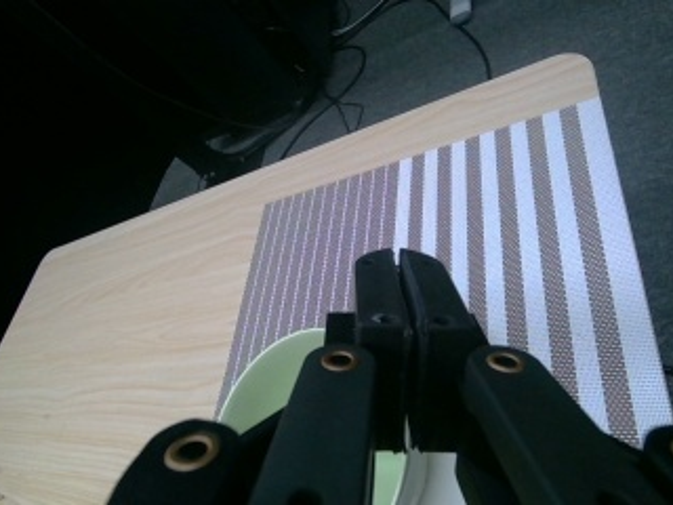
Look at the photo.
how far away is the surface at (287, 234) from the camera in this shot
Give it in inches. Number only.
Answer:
16.5
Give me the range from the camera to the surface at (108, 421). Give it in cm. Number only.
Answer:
43.8
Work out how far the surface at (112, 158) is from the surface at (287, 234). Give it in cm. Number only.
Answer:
142.0
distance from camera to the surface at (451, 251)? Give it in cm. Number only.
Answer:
31.0
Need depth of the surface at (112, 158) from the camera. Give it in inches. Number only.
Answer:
62.9
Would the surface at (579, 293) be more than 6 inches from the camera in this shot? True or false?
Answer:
True
